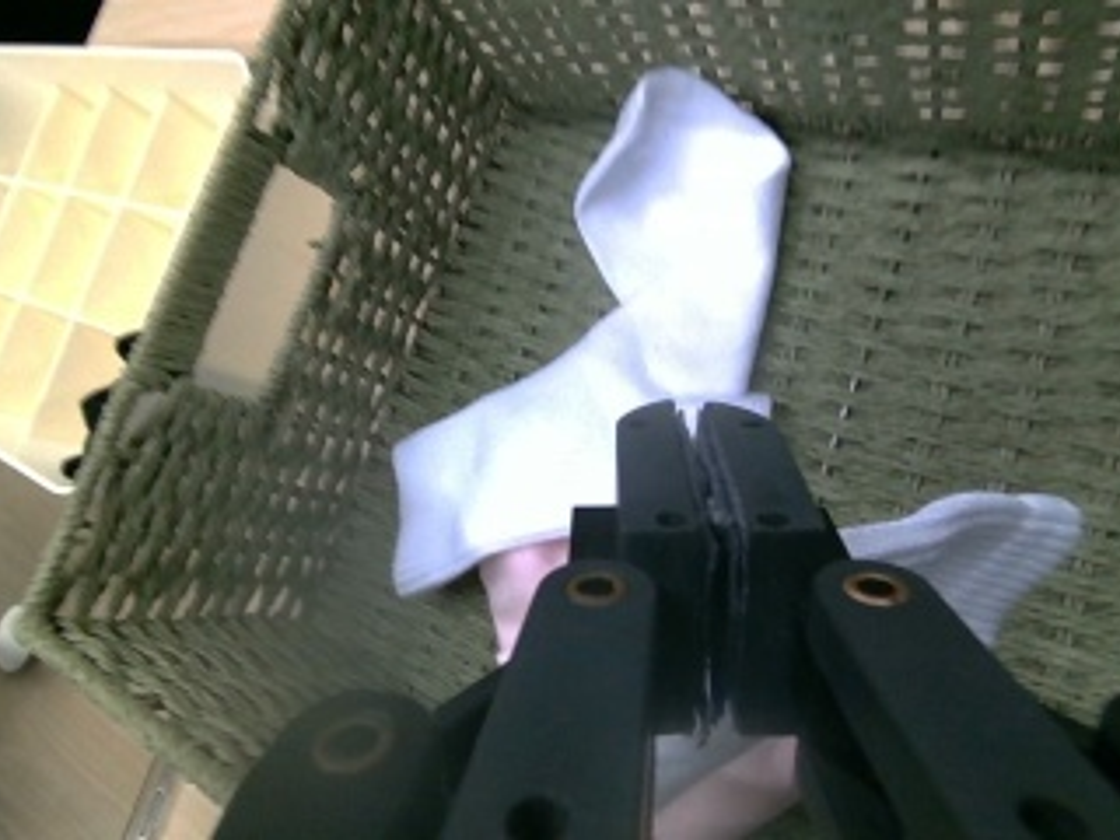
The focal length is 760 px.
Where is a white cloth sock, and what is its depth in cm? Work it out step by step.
Pixel: (505, 463)
Opposite edges: (475, 563), (763, 128)
Span in the image = √((763 - 475)² + (563 - 128)²) = 522 px
Actual span ≈ 18.5 cm
Depth = focal length × actual span / span in the image = 760 × 18.5 / 522 = 26.9 cm
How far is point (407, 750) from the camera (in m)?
0.054
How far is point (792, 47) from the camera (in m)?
0.243
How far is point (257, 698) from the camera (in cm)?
23.4
